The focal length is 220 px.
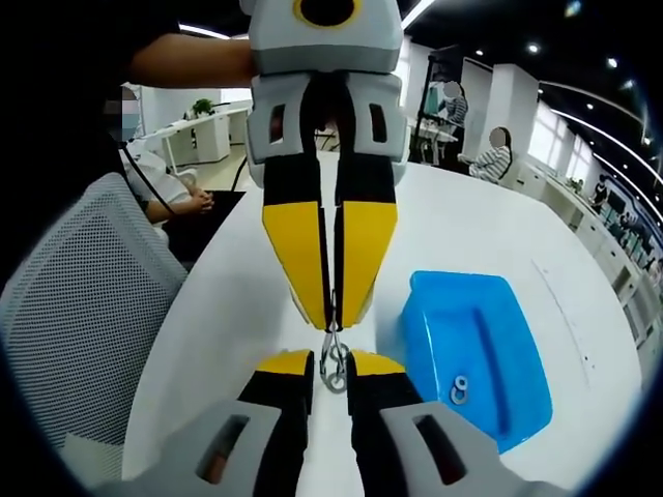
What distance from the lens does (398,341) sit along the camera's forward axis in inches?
7.39

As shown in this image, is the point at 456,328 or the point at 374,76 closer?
the point at 374,76

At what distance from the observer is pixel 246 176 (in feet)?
7.580

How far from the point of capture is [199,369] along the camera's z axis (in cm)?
14.6

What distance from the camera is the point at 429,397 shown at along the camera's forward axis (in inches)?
4.55

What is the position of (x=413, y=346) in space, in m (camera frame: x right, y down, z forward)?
(0.068, 0.077, 0.162)

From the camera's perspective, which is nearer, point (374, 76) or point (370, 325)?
point (374, 76)

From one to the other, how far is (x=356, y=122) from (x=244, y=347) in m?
0.187

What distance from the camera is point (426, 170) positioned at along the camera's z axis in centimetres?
59.6

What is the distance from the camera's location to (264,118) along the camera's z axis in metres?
0.084

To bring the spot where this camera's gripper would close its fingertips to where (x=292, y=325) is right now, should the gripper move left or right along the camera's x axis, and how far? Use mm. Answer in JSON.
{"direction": "left", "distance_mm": 41}

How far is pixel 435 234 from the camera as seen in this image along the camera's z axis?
1.081 ft

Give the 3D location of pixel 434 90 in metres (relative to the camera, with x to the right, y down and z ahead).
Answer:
(0.807, -1.292, 1.238)

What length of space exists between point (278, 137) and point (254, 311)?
0.167m

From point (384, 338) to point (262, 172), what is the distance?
173 millimetres

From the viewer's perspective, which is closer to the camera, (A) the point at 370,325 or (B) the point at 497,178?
(A) the point at 370,325

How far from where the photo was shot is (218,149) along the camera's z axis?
2661 mm

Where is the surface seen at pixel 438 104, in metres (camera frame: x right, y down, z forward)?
(0.845, -1.192, 1.295)

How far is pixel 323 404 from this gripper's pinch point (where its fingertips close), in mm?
57

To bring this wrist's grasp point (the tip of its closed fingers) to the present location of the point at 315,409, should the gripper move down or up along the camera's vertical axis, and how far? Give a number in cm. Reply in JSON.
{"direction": "down", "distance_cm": 5.7}

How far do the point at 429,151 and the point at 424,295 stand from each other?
224.3cm

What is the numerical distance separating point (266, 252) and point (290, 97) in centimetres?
20.5

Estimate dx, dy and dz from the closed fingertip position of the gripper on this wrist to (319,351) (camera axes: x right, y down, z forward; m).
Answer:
(-0.015, 0.023, 0.051)

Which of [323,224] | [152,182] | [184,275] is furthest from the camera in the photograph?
[152,182]

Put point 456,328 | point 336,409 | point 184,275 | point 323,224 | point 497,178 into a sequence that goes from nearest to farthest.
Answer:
point 323,224, point 336,409, point 456,328, point 184,275, point 497,178

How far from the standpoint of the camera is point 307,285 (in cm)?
7.5

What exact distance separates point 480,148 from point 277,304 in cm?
461.4
